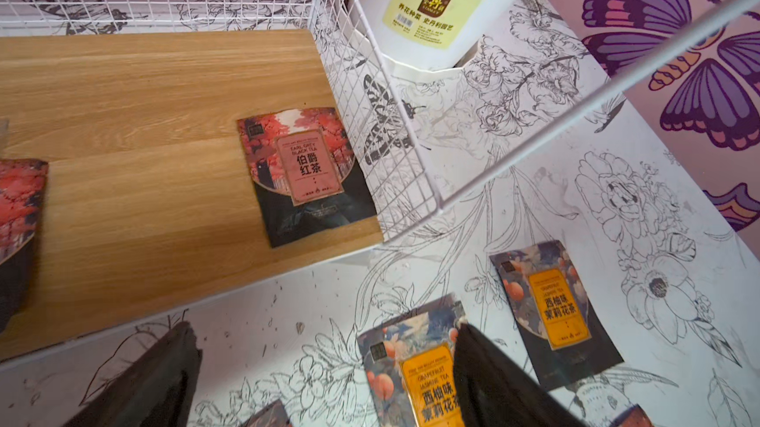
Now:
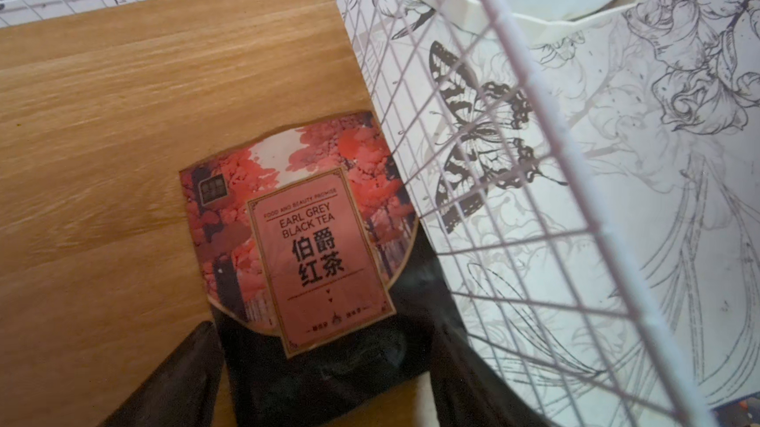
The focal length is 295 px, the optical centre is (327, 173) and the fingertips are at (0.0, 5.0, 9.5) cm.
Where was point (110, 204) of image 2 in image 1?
[198, 123]
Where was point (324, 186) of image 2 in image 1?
[312, 136]
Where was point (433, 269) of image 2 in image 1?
[361, 178]
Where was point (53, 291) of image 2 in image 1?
[169, 158]
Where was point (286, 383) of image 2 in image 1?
[293, 217]
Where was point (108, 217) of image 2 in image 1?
[198, 128]
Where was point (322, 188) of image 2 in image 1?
[311, 136]
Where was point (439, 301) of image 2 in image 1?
[364, 192]
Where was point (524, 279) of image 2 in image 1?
[406, 189]
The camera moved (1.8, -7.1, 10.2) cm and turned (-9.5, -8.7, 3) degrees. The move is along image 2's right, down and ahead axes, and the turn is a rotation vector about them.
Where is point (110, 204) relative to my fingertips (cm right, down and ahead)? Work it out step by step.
Same point in image 1: (198, 123)
Lens distortion: small
With the camera's turn undone = (198, 123) rotated by (9.5, 8.7, -3) degrees = (241, 81)
Parallax in x = 241 - 110 = 131 px
Pixels from centre = 241 - 327 = -86 px
Depth = (focal length * move right - pixels from centre * move ahead) / parallax = (295 * 1.8 - (-86) * 10.2) / 131 = (531 - (-877.2)) / 131 = 1408.2 / 131 = 10.7 cm
Right of the camera = (x - centre x) * depth / focal length = (110 - 327) * 10.7 / 295 = -7.9 cm
Down from the camera = (y - centre y) * depth / focal length = (204 - 173) * 10.7 / 295 = 1.1 cm
Offset = (right, down, depth) - fingertips = (-7.9, 1.1, 10.7) - (0.0, 5.0, 9.5) = (-7.9, -3.9, 1.2) cm
Between the fingers? no
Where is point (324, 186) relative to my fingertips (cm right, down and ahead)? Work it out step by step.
Same point in image 1: (312, 136)
Lens distortion: small
With the camera's turn undone = (312, 136) rotated by (9.5, 8.7, -3) degrees = (354, 84)
Parallax in y = 84 - 186 = -102 px
Pixels from centre = 84 - 173 = -89 px
Depth = (focal length * move down - pixels from centre * move ahead) / parallax = (295 * (-7.1) - (-89) * 10.2) / (-102) = (-2094.5 - (-907.8)) / (-102) = -1186.7 / (-102) = 11.6 cm
Right of the camera = (x - centre x) * depth / focal length = (324 - 327) * 11.6 / 295 = -0.1 cm
Down from the camera = (y - centre y) * depth / focal length = (186 - 173) * 11.6 / 295 = 0.5 cm
Offset = (right, down, depth) - fingertips = (-0.1, 0.5, 11.6) - (0.0, 5.0, 9.5) = (-0.1, -4.5, 2.1) cm
Between the fingers? no
